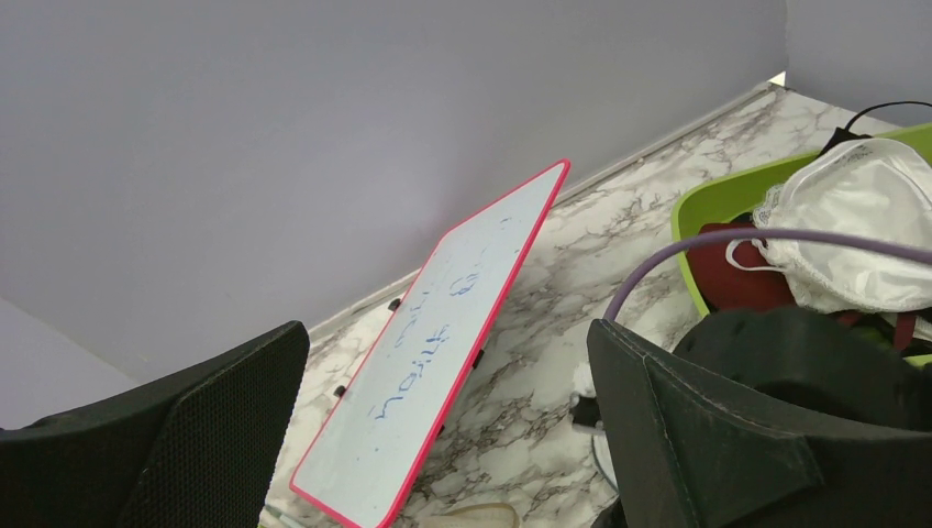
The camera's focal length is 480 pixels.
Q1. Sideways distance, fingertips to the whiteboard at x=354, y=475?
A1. 9.6 cm left.

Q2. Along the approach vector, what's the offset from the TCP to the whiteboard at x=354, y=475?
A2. 5.1 cm.

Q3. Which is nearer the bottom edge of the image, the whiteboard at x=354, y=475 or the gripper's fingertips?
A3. The whiteboard at x=354, y=475.

